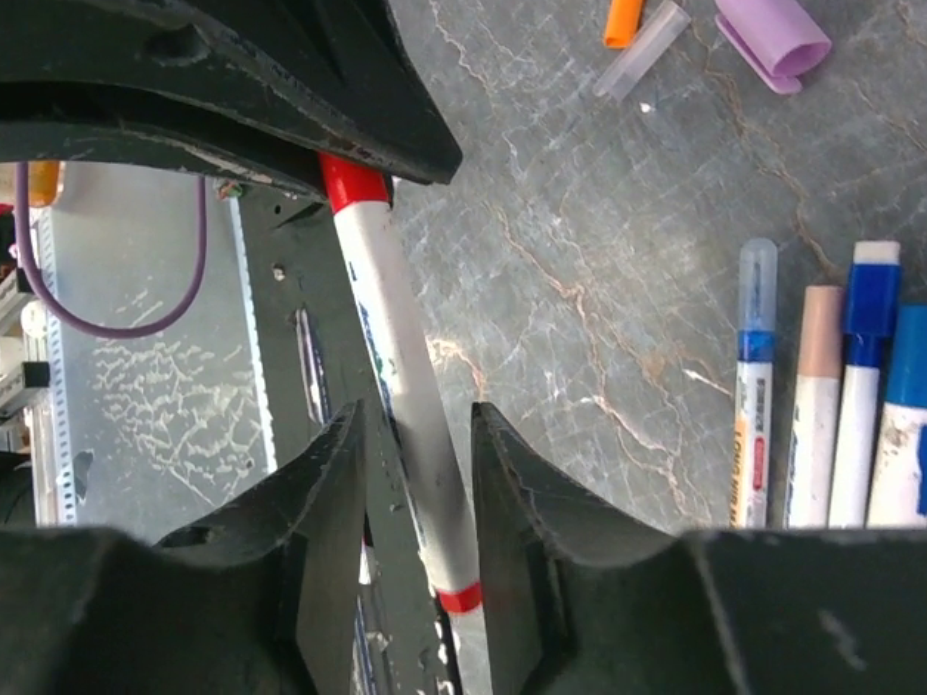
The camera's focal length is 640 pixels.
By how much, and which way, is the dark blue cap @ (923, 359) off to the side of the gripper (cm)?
15.0 centimetres to the right
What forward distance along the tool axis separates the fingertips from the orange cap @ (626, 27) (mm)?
Approx. 185 millimetres
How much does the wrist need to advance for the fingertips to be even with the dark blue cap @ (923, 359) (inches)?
Approx. 1.3 inches
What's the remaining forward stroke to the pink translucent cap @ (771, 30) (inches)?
Approx. 5.3 inches
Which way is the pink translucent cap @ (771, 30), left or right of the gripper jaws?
Right
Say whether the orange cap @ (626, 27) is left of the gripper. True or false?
False
